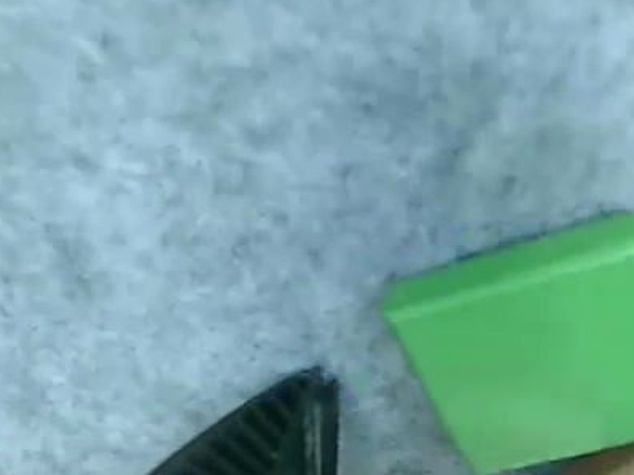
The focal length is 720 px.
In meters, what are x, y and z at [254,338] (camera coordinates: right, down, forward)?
(-0.010, 0.016, 0.113)

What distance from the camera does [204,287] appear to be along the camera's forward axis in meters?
0.108

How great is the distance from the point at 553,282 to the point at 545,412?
2.3 centimetres

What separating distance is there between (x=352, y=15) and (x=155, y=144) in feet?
0.103

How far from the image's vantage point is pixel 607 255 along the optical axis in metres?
0.085

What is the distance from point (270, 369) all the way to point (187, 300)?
0.69 inches

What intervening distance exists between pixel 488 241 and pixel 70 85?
5.7 centimetres

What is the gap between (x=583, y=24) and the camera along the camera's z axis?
7.8 cm

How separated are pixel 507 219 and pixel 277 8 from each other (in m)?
0.039

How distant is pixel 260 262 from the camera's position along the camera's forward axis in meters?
0.104

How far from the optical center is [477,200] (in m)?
0.093

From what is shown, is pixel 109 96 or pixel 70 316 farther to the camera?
pixel 70 316

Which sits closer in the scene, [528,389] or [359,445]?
[528,389]

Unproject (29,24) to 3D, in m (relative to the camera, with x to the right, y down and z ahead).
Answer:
(-0.034, -0.025, 0.090)

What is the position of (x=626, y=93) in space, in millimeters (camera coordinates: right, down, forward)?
(36, -17, 82)

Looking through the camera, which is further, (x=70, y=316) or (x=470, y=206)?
(x=70, y=316)

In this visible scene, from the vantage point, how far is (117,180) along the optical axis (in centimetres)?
10.1

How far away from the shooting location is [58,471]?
13.8cm

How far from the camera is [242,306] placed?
10.9 cm

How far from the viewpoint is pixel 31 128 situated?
98mm

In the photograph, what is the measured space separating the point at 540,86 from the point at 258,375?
0.207ft
